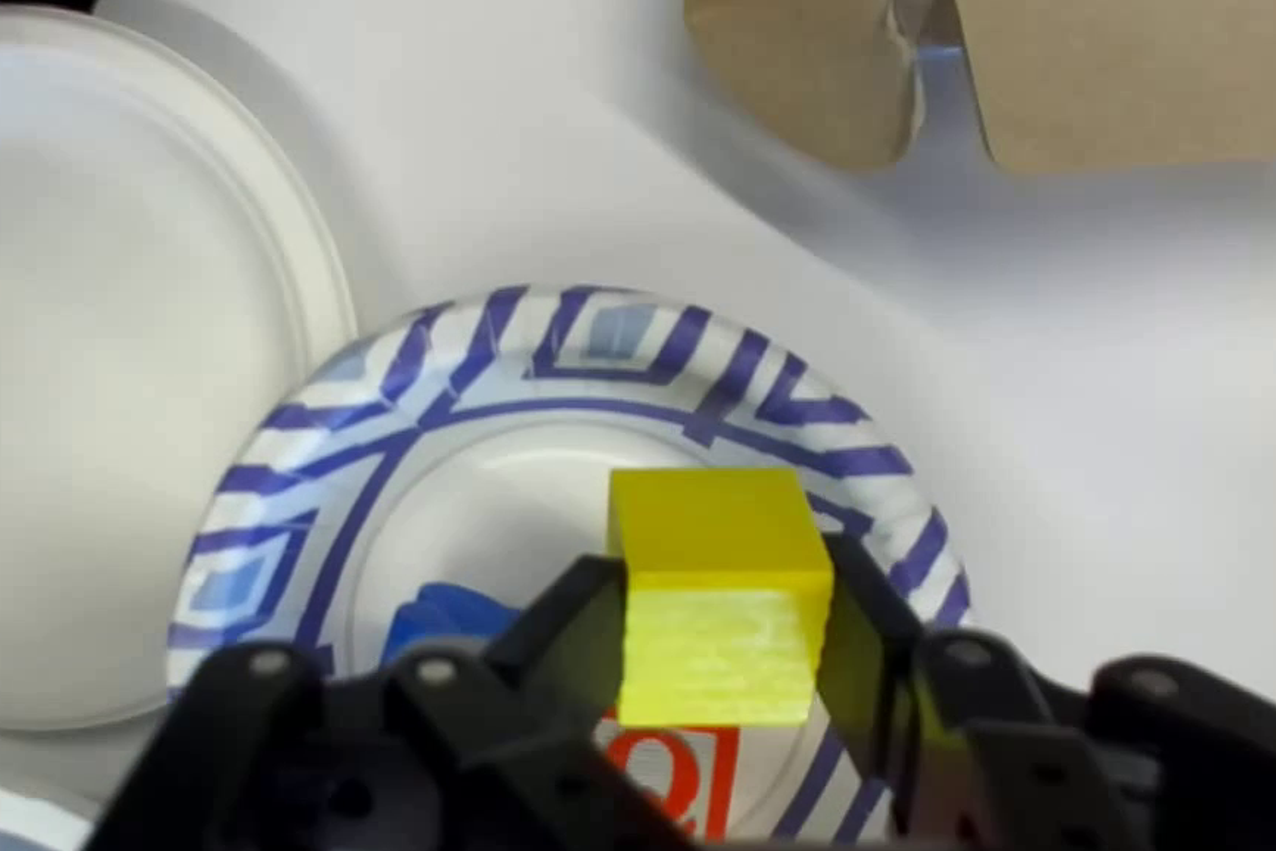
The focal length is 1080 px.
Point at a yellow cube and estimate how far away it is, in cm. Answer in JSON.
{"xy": [724, 597], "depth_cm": 15.2}
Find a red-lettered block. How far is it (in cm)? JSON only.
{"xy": [679, 775], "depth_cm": 9.7}
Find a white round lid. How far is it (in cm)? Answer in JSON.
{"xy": [11, 349], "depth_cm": 24.2}
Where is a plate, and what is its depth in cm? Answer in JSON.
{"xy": [245, 532], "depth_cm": 20.2}
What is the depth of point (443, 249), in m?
0.229
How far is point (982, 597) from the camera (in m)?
0.222
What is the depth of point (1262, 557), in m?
0.214
